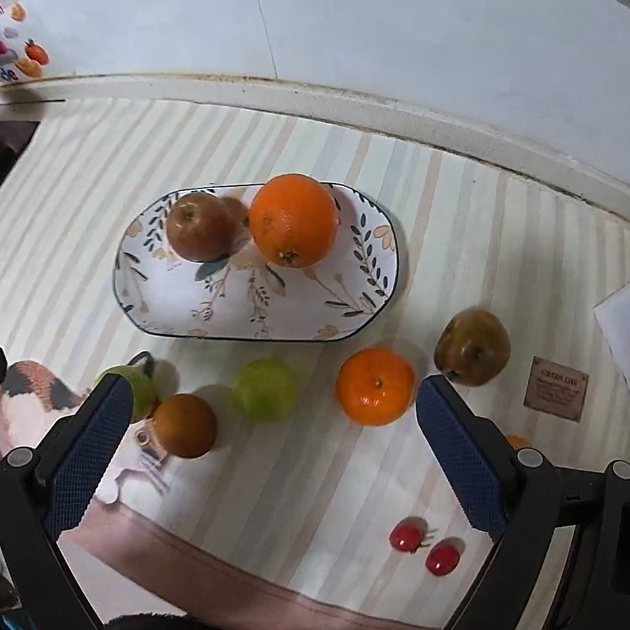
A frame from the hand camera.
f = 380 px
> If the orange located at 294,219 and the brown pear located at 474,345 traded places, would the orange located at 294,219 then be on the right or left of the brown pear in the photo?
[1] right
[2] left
1
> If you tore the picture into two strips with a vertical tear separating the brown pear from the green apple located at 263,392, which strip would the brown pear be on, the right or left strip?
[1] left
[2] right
2
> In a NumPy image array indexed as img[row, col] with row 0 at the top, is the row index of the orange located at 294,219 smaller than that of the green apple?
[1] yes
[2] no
1
